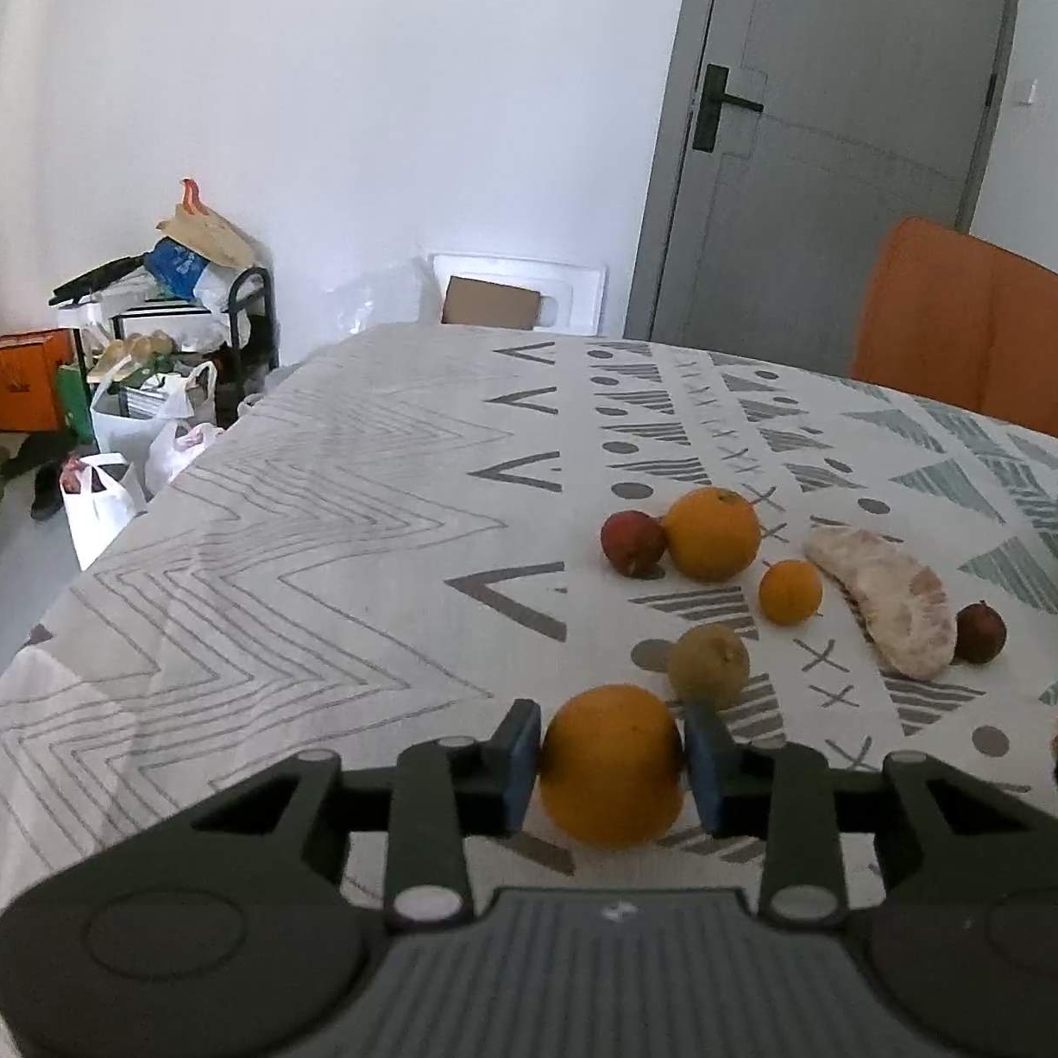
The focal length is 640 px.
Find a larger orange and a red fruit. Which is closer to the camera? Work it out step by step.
Larger orange: pixel (612, 748), depth ≈ 13.3 cm
Red fruit: pixel (631, 538), depth ≈ 24.6 cm
Comparison: 13.3 < 24.6
Closer: larger orange
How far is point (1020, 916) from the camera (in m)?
0.050
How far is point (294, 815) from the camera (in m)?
0.073
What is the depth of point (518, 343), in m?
0.446
